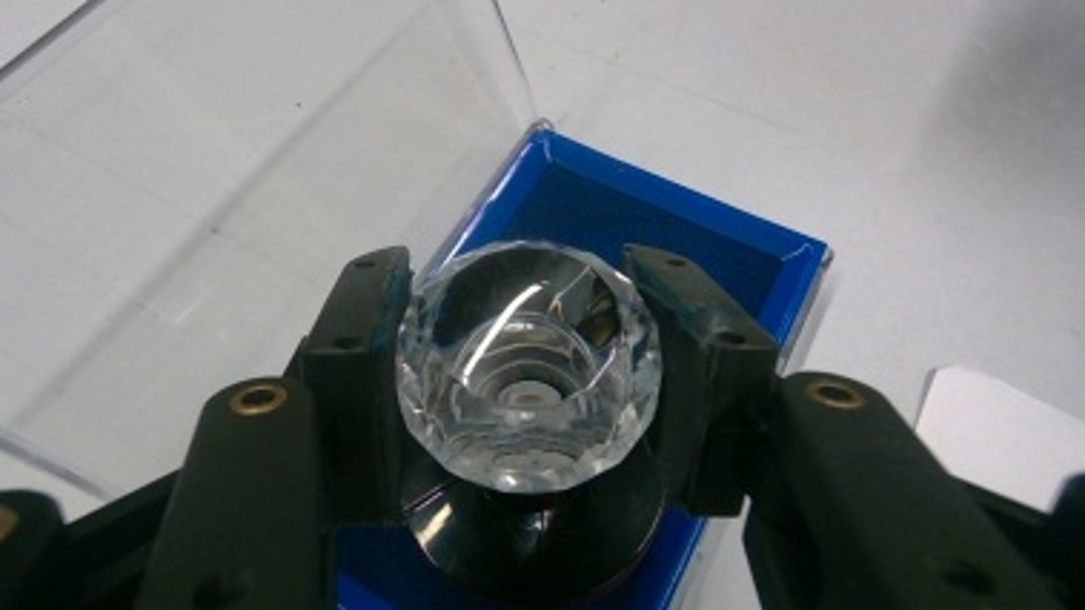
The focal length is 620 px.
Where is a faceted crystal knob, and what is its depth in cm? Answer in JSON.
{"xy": [562, 433], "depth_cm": 9.0}
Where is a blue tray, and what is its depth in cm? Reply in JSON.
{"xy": [573, 199], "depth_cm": 16.5}
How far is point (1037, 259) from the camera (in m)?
0.169
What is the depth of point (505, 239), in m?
0.159
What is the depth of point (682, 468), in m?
0.088
